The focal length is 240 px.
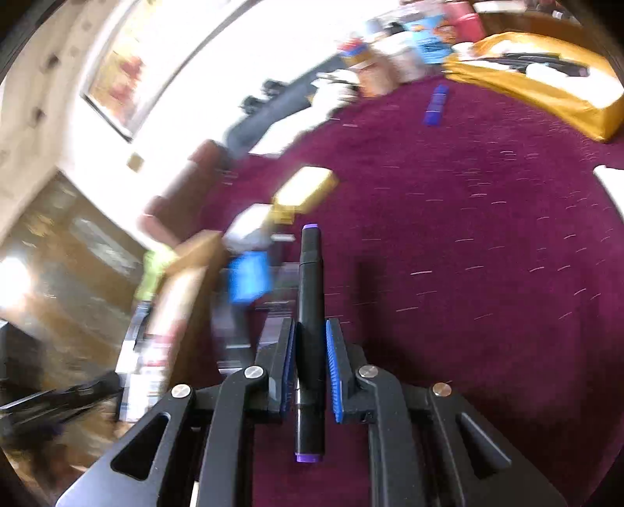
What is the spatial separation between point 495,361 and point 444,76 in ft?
1.642

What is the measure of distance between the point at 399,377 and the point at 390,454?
8.4 cm

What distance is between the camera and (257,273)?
24.4 centimetres

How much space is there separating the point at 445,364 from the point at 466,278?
5.5 cm

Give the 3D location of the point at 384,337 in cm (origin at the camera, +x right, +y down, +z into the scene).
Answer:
(4.6, 4.7, 14.0)

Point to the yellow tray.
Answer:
[546, 90]

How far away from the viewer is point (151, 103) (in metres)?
1.413

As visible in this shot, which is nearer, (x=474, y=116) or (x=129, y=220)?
(x=474, y=116)

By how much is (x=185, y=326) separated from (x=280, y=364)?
0.205 metres

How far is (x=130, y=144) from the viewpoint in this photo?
1.714m

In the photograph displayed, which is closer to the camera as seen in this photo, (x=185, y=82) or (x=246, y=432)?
(x=246, y=432)

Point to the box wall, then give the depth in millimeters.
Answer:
[183, 281], 385 millimeters

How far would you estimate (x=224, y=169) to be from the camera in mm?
1710

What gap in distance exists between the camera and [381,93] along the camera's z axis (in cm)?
38.5

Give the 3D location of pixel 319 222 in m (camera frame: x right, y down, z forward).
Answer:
(0.009, -0.043, 0.257)

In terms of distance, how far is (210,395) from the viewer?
7.0 cm

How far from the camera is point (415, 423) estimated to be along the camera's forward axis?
0.202 ft

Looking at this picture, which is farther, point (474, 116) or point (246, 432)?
point (474, 116)

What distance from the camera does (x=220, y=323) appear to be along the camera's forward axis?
0.243 m
